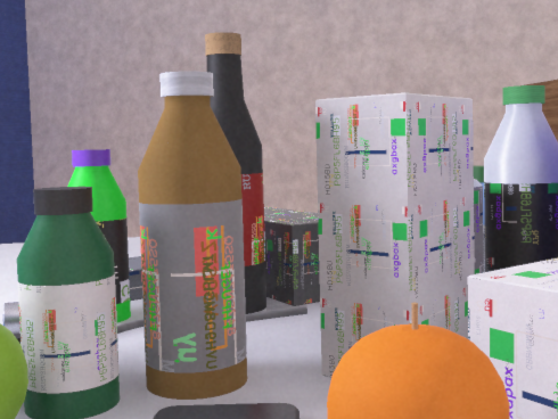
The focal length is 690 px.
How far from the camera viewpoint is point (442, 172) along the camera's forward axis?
1.309 feet

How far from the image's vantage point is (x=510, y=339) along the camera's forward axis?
318mm

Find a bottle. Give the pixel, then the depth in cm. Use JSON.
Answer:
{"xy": [67, 310], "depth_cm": 35.5}

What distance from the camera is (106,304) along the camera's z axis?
36.9 centimetres

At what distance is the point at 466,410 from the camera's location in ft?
0.80

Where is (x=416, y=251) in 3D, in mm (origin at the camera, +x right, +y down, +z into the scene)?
(75, 23, 378)

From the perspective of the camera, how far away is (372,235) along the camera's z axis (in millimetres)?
384

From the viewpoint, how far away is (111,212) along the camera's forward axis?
1.799ft

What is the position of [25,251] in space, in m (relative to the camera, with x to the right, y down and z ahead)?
(-0.131, 0.021, 0.360)

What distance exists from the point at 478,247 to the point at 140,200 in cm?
23.2

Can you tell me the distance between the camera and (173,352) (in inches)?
15.08

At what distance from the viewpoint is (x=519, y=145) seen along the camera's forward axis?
499 mm
